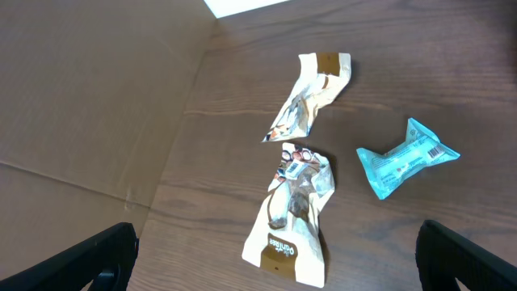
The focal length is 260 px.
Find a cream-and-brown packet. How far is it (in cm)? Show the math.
Position in the image: (283, 246)
Endpoints: (280, 274), (324, 156)
Apparent size = sqrt((324 - 280)^2 + (274 - 156)^2) = 126 px
Actual size: about 20.1 cm
Distance from the camera = focal length * actual size / apparent size = 260 * 20.1 / 126 = 41.5 cm
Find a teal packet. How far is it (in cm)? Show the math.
Position in the image: (421, 153)
Endpoints: (367, 175), (437, 136)
Apparent size = sqrt((437 - 367)^2 + (175 - 136)^2) = 80 px
Actual size: about 11.4 cm
Distance from the camera = focal length * actual size / apparent size = 260 * 11.4 / 80 = 37.0 cm
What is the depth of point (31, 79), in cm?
42.3
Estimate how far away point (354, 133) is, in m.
0.474
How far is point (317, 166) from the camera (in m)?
0.436
